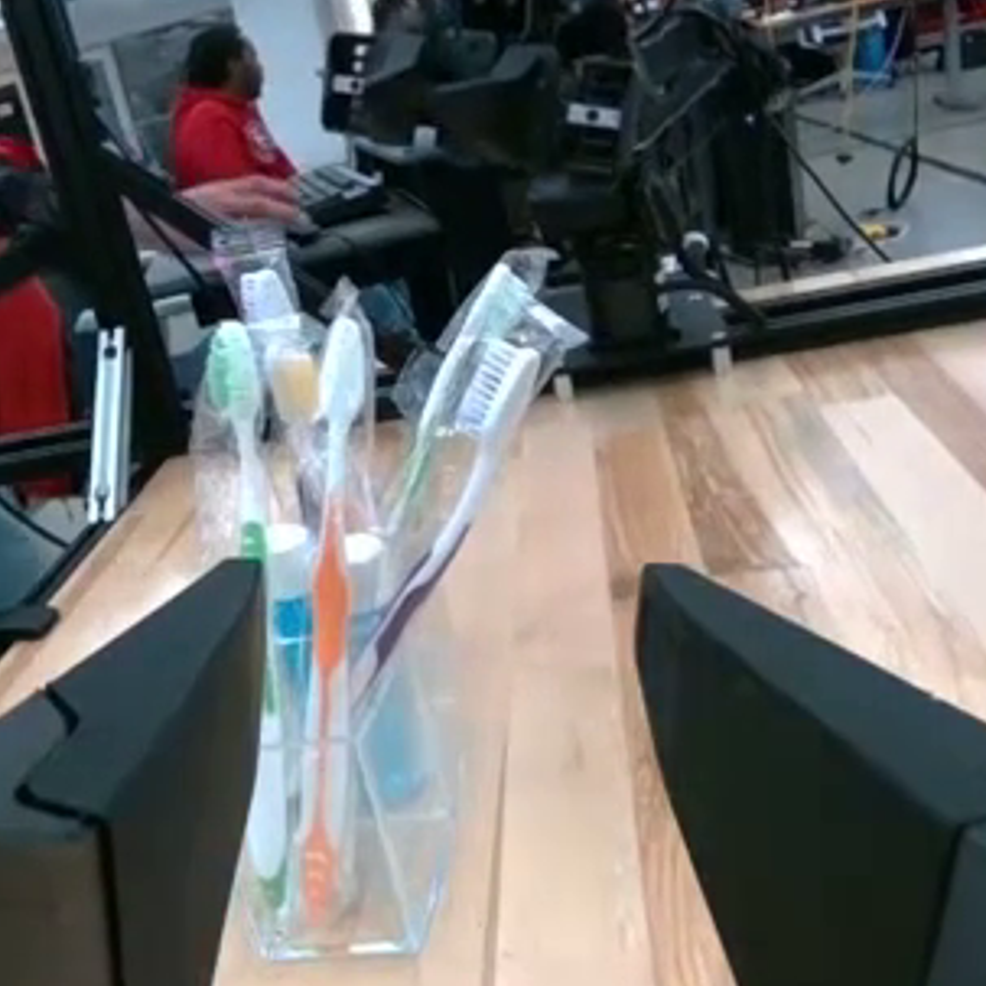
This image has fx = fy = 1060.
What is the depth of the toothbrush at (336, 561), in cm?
33.5
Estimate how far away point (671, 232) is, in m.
0.718
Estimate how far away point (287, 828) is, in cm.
33.2
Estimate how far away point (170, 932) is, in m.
0.073
